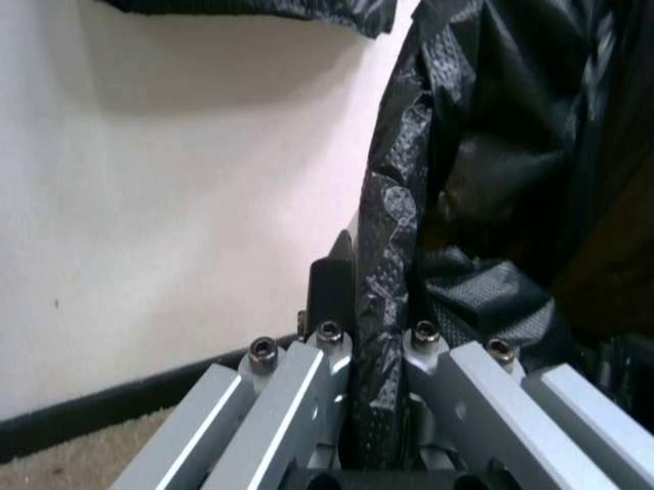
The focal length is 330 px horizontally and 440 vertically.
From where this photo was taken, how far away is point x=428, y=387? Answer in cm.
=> 9.5
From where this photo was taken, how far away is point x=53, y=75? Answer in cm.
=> 28.1
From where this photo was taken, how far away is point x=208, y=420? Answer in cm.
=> 7.5
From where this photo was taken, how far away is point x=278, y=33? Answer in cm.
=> 35.3
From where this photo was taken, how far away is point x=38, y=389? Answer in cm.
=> 40.0
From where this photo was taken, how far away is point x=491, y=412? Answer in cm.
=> 7.1
